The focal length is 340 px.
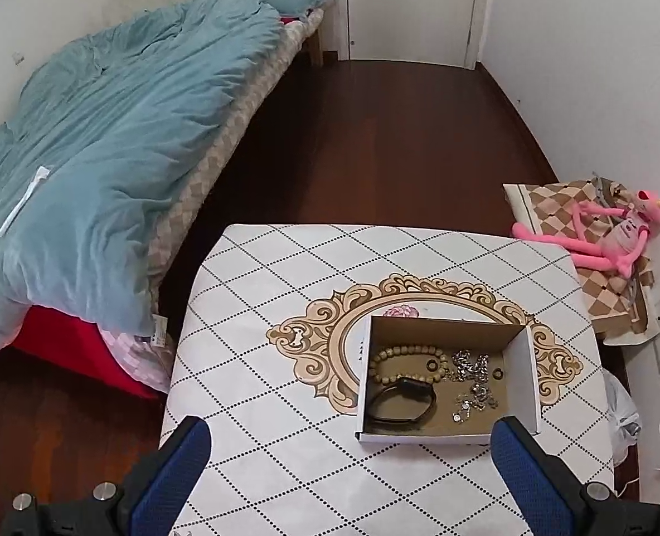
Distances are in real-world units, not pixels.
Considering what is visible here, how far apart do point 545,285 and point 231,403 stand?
1.488 feet

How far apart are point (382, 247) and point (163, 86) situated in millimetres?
626

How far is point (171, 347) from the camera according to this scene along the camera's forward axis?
53.3 centimetres

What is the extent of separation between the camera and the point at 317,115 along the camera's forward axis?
1.57 metres

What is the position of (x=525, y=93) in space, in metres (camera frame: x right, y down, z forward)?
(0.929, -0.907, 1.331)

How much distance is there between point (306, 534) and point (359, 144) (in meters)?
1.40

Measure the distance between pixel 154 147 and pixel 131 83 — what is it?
0.53m

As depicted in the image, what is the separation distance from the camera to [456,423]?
32.8 cm

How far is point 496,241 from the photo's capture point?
1.561 feet

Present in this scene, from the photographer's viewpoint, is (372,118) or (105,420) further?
(372,118)

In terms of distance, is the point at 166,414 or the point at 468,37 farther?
the point at 468,37

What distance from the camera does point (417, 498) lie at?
0.28 m

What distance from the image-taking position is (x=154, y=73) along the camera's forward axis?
0.76 metres

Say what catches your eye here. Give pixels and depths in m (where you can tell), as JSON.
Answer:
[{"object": "black band-shaped bracelet", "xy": [402, 403]}, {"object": "white diamond-patterned cloth", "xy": [319, 498], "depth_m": 0.293}, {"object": "tan wooden bead bracelet", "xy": [405, 359]}]

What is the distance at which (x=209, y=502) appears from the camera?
291 millimetres

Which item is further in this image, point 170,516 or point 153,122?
point 153,122

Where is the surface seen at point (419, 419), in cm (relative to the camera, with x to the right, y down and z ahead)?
(9.3, 15.6, 32.0)

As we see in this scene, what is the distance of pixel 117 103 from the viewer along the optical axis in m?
0.68
